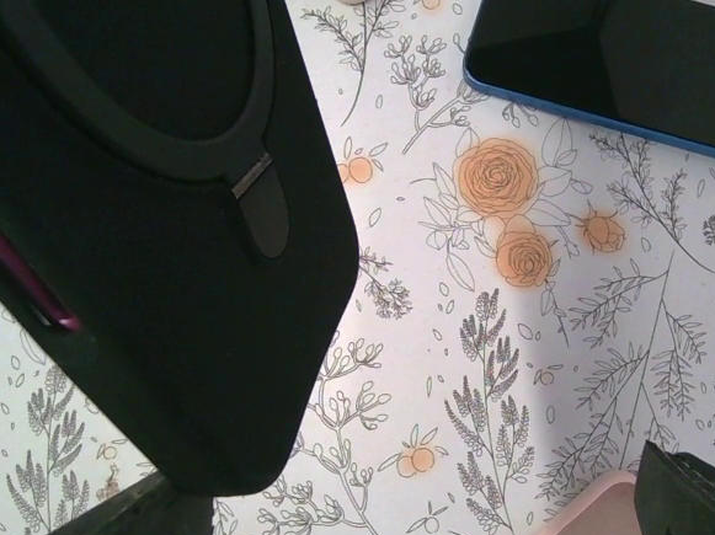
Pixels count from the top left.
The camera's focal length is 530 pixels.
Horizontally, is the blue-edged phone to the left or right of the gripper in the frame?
right
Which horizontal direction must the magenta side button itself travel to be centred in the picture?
right
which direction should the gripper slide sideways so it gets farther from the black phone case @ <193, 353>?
right
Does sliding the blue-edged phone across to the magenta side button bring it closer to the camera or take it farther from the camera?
closer
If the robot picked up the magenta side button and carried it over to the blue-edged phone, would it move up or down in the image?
up
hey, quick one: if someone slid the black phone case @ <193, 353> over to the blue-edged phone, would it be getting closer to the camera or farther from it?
farther
